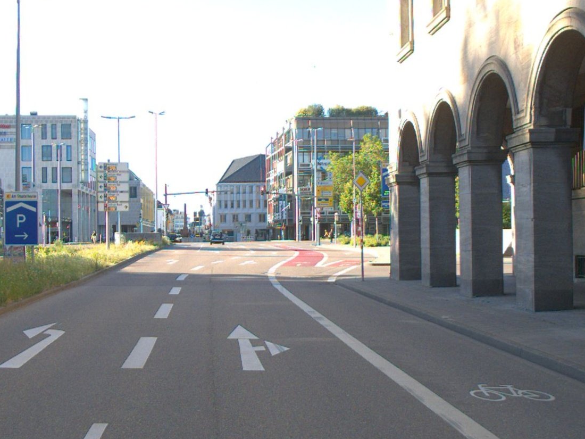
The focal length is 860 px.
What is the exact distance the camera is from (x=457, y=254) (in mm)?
22835

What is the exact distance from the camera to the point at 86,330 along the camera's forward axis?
43.9ft

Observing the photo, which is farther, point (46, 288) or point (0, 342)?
point (46, 288)

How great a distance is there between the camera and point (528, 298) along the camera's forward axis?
52.6 feet

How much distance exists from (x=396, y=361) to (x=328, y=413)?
329 centimetres

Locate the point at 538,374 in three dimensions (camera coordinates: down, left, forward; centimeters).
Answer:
(166, -277, 987)

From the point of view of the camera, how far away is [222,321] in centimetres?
1526

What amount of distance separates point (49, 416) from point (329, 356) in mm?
4660

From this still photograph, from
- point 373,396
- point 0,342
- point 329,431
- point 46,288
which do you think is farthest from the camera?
point 46,288

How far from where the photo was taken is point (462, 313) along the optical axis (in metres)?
15.6

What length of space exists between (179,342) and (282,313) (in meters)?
5.04

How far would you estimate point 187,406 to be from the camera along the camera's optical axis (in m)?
7.59

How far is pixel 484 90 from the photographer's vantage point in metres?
18.6

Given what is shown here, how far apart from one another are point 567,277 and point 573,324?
258cm

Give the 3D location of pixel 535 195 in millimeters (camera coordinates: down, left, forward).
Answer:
(-410, -4323, 15631)

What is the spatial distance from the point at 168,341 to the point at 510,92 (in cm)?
832

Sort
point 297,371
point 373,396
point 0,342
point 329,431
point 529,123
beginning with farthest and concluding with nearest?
point 529,123
point 0,342
point 297,371
point 373,396
point 329,431

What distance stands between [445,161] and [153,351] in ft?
44.0

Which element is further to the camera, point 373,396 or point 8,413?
point 373,396

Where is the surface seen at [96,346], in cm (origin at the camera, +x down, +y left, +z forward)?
(164, 266, 1150)

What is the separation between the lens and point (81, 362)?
33.1ft

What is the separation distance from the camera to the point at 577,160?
49.3 feet

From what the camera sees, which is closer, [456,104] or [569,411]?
[569,411]
